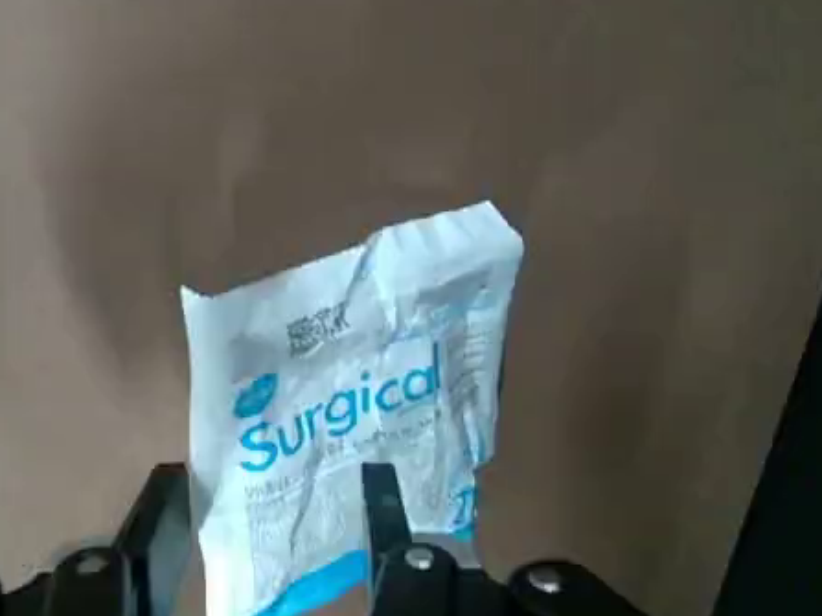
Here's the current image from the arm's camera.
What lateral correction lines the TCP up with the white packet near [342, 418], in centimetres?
right: 1.4 centimetres
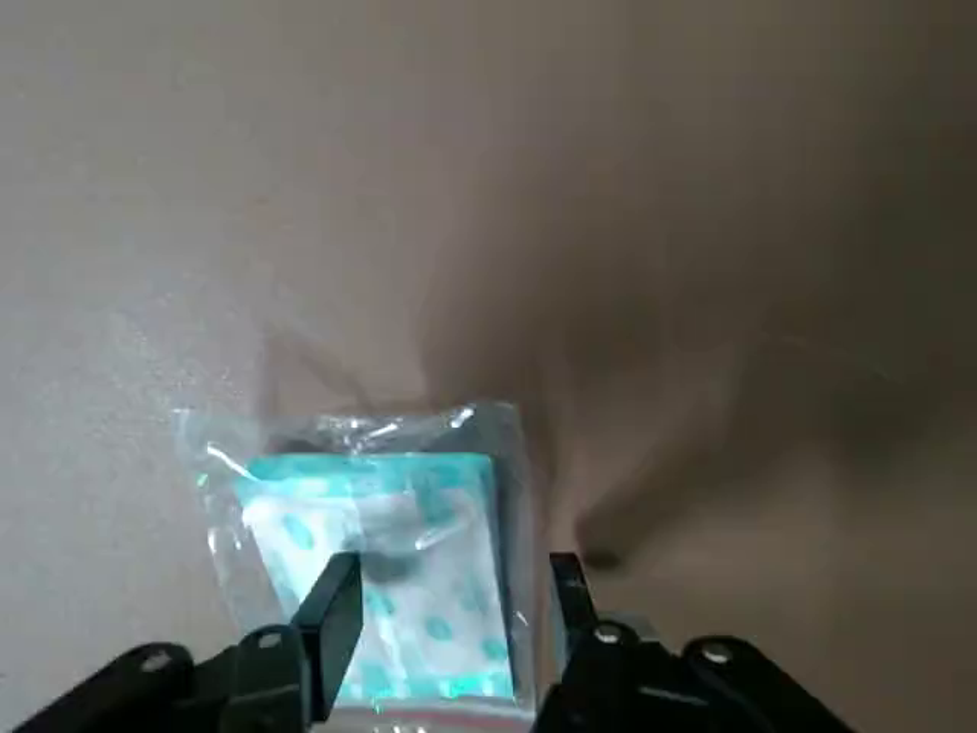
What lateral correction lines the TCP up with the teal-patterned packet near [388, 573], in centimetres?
left: 1.9 centimetres
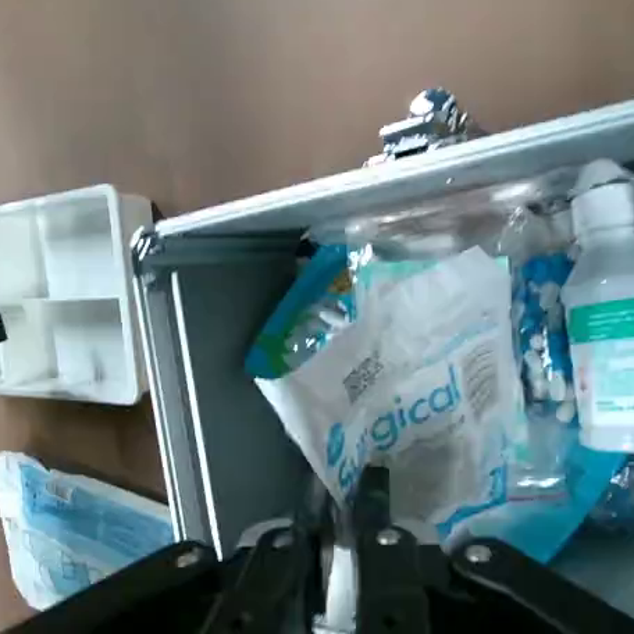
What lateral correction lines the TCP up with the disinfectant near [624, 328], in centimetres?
right: 9.5 centimetres
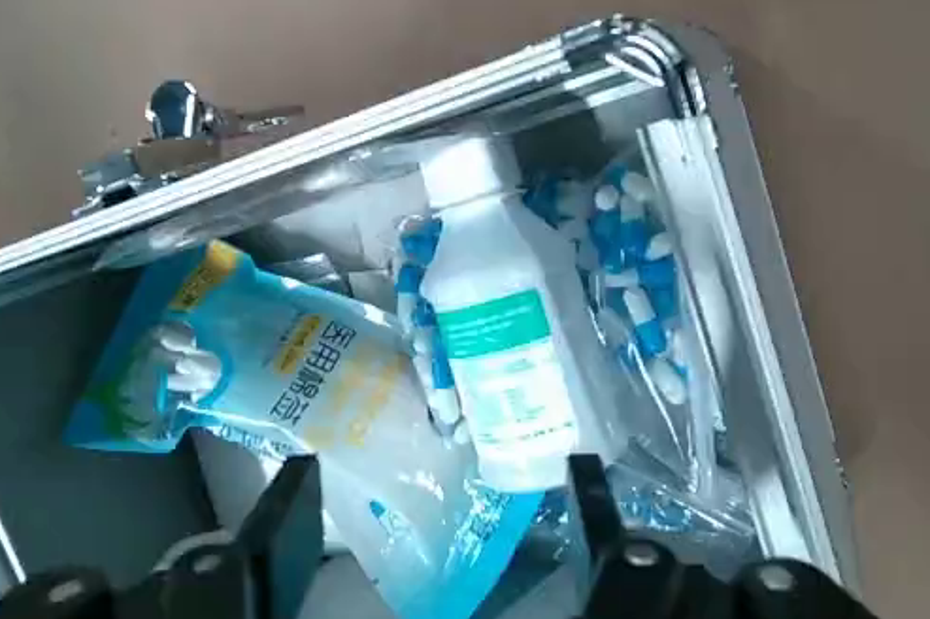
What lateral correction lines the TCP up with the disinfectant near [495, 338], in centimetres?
right: 1.1 centimetres
